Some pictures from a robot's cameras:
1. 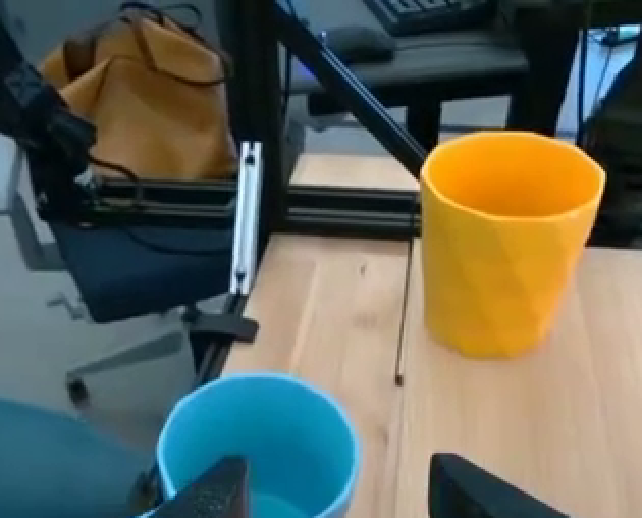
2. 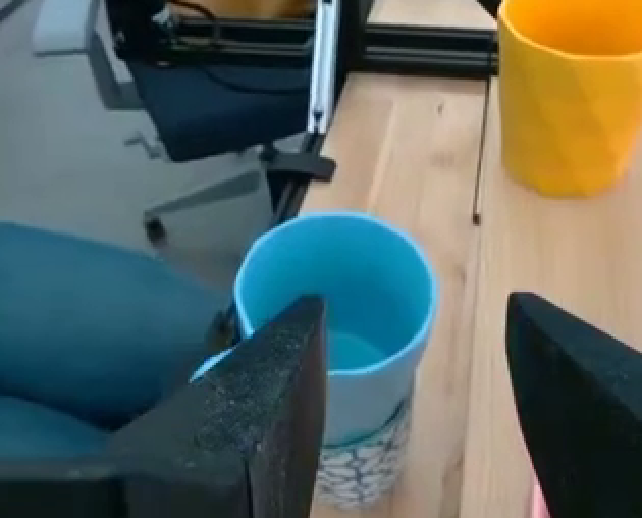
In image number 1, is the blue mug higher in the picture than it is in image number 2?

no

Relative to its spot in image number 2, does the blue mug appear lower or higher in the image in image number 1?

lower

